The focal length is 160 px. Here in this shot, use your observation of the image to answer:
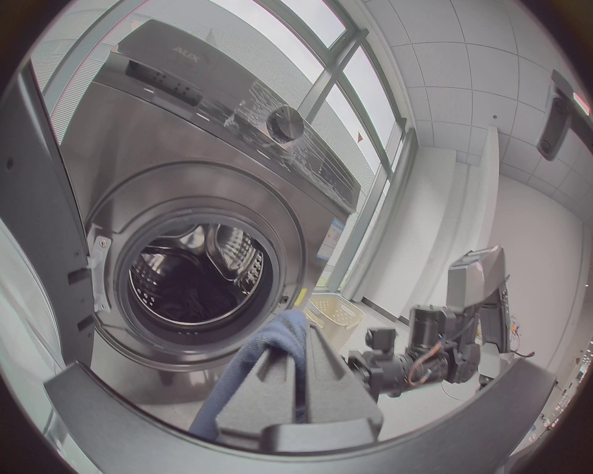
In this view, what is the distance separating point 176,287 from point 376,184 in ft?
7.577

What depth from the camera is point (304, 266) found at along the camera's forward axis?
39.2 centimetres

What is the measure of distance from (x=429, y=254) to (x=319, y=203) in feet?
7.772

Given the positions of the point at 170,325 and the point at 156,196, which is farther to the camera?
the point at 170,325

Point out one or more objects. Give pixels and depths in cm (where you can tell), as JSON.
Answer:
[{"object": "cloth", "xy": [283, 330]}, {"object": "drum", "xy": [192, 281], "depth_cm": 42.2}]

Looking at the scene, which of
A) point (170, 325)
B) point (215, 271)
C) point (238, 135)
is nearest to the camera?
point (238, 135)

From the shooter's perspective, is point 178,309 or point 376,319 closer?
point 178,309

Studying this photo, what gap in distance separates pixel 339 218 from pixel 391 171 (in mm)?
2253

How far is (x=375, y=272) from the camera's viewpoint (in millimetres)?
2214

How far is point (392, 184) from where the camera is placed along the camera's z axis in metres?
2.063

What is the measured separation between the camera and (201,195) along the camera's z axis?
209 millimetres

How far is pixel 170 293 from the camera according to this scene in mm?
357

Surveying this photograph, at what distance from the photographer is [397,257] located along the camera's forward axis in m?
2.082

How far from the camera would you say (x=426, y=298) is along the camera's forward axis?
5.979ft

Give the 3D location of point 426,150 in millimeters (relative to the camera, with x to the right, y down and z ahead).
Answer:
(2247, -1480, 2079)

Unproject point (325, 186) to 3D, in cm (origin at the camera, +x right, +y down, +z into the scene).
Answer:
(6.2, -10.5, 32.7)

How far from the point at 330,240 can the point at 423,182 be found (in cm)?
266.8

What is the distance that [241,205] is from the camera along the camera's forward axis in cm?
25.3
